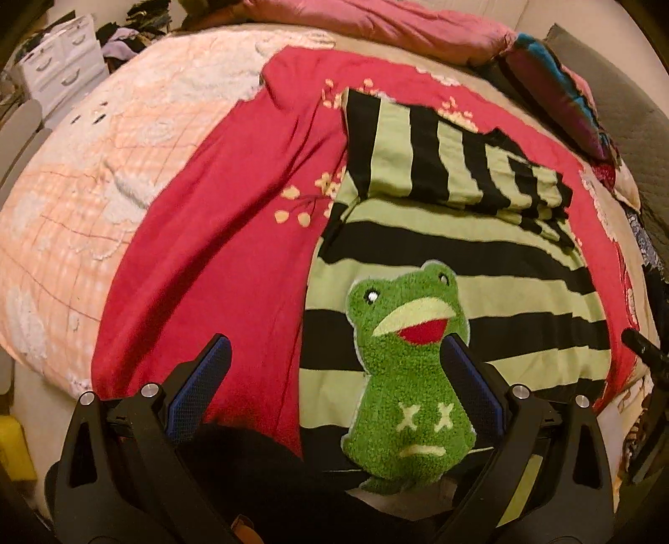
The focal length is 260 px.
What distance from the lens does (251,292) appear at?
183 millimetres

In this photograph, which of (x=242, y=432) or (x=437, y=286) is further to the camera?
(x=437, y=286)

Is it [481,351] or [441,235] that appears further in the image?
[441,235]

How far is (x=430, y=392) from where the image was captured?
158 mm

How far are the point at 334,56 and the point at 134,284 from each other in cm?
51.3

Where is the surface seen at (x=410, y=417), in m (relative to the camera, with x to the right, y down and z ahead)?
(0.052, 0.104, 0.150)

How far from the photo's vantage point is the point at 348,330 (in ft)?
0.599

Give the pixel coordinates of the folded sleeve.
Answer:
[452, 168]

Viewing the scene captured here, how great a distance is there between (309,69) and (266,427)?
1.590ft

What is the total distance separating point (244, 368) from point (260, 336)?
2.6 centimetres

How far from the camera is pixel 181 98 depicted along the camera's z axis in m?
0.306

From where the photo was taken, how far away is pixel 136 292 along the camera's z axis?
0.160m

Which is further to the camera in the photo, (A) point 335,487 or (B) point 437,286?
(B) point 437,286

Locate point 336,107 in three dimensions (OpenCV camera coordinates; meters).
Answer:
(0.004, -0.227, 0.318)

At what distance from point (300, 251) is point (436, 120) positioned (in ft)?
0.894

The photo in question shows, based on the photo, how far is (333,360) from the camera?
0.171 m

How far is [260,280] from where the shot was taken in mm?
188

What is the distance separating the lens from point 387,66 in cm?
40.7
